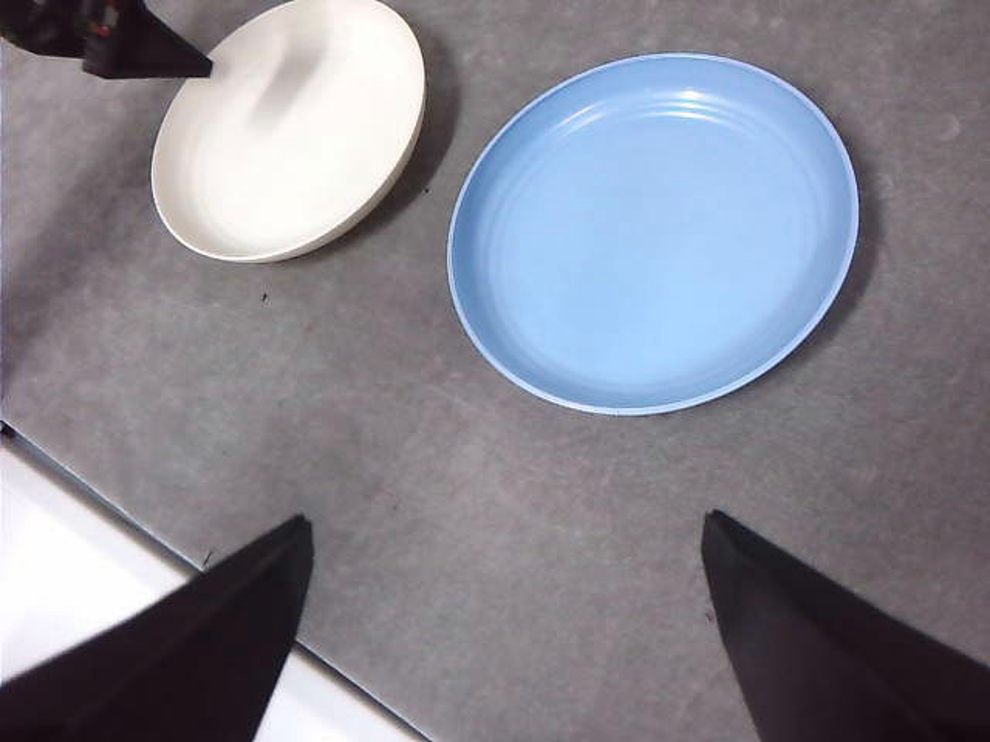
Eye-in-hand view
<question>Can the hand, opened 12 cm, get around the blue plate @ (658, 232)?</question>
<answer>no</answer>
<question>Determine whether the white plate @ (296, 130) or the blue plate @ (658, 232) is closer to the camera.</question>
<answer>blue plate</answer>
